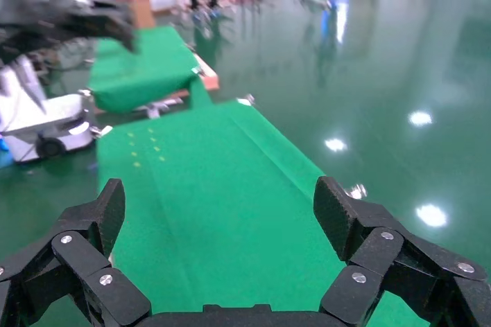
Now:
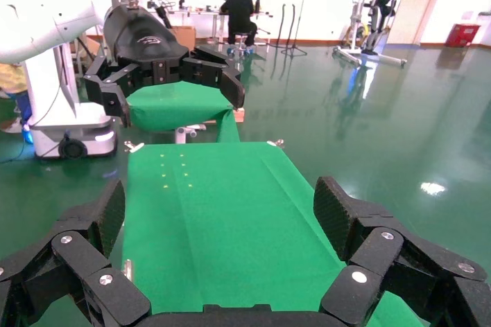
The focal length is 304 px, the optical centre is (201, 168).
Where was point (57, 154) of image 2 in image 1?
[35, 155]
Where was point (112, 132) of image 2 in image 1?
[86, 123]
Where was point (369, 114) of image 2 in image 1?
[347, 56]
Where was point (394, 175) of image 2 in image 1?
[378, 112]
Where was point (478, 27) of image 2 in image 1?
out of view
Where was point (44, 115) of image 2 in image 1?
[11, 118]
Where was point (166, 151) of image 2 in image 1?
[134, 129]
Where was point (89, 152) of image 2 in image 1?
[67, 148]
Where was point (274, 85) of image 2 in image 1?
[246, 44]
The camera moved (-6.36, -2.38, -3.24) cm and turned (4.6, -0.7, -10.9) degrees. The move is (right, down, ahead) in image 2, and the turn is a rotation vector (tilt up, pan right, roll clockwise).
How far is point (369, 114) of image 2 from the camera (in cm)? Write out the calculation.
Same point in image 1: (347, 56)
Lens distortion: small
Without the rotation = (347, 56) rotated by (-4.6, 0.7, 10.9) degrees = (364, 111)
Parallax in x = 364 - 369 = -5 px, too small to triangulate
Depth by eye ≈ 249.8 cm
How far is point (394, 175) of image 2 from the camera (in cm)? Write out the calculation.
Same point in image 1: (378, 112)
Lens distortion: small
Without the rotation = (378, 112) rotated by (-4.6, 0.7, 10.9) degrees = (387, 171)
Parallax in x = 387 - 394 = -7 px, too small to triangulate
Depth by eye ≈ 179.4 cm
